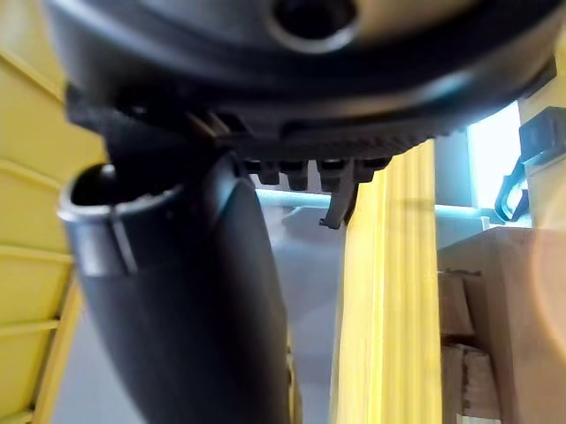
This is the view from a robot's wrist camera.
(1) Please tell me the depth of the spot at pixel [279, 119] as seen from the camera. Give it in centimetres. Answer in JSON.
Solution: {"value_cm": 5.6}
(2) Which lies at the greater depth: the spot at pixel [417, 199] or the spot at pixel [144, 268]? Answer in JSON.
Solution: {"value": "spot at pixel [417, 199]"}
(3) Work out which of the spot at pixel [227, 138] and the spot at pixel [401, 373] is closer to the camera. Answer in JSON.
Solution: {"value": "spot at pixel [227, 138]"}
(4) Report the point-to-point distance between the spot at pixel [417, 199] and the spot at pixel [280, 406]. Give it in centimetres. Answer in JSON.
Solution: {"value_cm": 19.2}
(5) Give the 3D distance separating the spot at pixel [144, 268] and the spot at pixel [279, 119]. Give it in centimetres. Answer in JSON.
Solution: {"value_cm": 3.9}
